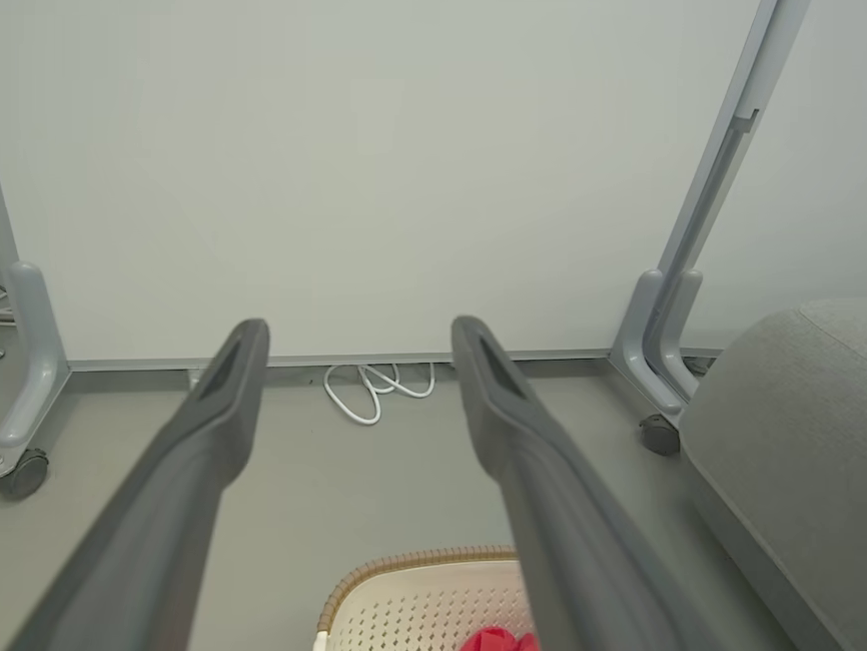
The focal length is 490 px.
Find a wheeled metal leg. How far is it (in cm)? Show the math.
Position in the image: (8, 460)
Endpoints: (12, 495), (44, 283)
Size in the image = √((44 − 12)² + (495 − 283)²) = 214 px
True size ≈ 27.6 cm
Depth = focal length × true size ÷ size in the image = 490 × 27.6 ÷ 214 = 63.2 cm
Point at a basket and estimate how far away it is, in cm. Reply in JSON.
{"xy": [408, 605], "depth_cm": 44.2}
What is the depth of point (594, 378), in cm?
92.9
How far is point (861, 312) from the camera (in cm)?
49.9
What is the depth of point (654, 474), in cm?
73.8
